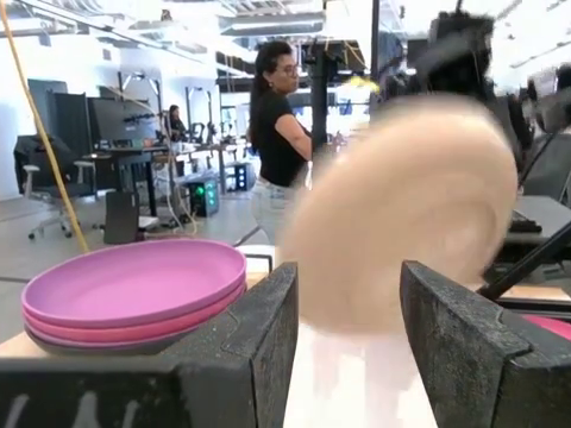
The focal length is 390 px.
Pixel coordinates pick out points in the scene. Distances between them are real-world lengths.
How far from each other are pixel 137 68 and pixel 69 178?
1.98 m

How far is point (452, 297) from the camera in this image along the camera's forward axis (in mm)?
77

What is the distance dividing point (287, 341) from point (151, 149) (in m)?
3.95

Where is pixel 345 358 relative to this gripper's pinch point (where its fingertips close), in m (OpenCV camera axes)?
(0.069, 0.190, 0.442)

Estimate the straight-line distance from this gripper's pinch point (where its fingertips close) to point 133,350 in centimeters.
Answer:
25.6

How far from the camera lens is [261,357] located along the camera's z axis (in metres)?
0.07

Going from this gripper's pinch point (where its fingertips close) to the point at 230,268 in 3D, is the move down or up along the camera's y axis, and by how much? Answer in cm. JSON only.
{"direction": "down", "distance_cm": 3.9}

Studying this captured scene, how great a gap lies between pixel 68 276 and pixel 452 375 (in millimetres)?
408

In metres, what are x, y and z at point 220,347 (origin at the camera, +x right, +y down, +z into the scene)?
(-0.010, 0.021, 0.062)

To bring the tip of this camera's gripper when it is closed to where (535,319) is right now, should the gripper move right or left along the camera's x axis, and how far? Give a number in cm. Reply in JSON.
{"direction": "right", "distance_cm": 39.0}

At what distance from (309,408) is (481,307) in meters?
0.45

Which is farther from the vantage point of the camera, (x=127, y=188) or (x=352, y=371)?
(x=127, y=188)

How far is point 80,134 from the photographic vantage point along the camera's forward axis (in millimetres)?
3870

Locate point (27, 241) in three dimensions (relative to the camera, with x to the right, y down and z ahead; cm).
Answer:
(-244.9, 26.9, 385.0)

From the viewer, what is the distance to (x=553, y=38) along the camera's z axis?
400.8 cm

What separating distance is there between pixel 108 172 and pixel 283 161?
2580 millimetres

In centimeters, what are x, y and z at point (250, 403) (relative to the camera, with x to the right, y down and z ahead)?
(-0.5, 3.0, 6.1)

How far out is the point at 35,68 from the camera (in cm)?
484.3

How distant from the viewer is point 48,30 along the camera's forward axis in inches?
188.75

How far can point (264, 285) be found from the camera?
0.09m

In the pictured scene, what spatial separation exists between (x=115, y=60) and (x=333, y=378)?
5433mm

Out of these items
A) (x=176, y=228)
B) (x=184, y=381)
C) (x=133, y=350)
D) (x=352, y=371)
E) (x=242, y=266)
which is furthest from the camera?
(x=176, y=228)

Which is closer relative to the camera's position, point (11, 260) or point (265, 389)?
point (265, 389)

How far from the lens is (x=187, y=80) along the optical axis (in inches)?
193.85

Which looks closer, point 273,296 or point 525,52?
point 273,296

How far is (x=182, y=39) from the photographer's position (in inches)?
190.04

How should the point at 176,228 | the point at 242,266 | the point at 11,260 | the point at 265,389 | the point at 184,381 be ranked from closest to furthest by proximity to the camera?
the point at 184,381
the point at 265,389
the point at 242,266
the point at 11,260
the point at 176,228
